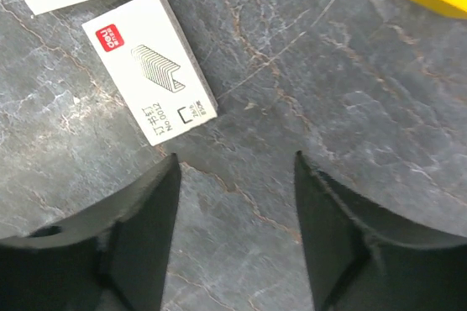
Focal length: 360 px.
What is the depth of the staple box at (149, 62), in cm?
13.6
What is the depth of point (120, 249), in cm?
7.5
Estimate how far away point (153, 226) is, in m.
0.102
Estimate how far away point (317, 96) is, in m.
0.168
